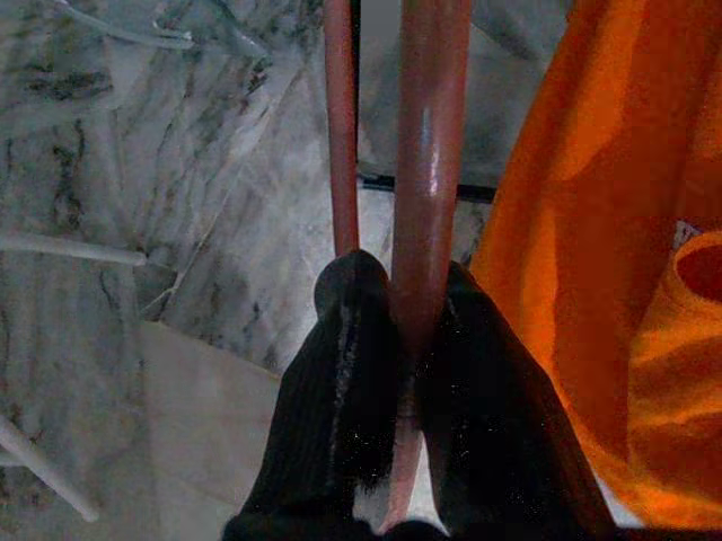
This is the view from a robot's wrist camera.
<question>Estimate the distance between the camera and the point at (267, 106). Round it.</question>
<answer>The point at (267, 106) appears at a camera distance of 87 cm.</answer>
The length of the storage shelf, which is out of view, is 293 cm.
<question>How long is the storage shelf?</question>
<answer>The storage shelf is 293 cm long.</answer>
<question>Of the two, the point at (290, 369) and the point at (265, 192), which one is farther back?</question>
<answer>Of the pair the point at (290, 369) and the point at (265, 192), the one farther out is the point at (265, 192).</answer>
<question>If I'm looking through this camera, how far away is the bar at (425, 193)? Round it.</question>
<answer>From where the picture was taken, the bar at (425, 193) is about 6 cm away.</answer>
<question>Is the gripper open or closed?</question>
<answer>Mostly closed, around a rod</answer>
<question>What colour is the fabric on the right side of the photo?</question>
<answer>Bright orange</answer>
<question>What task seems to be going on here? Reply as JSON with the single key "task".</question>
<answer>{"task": "handling a pink rod-shaped object beside some cloth"}</answer>
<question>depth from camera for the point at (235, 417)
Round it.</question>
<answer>The point at (235, 417) lies at roughly 73 cm from the camera.</answer>
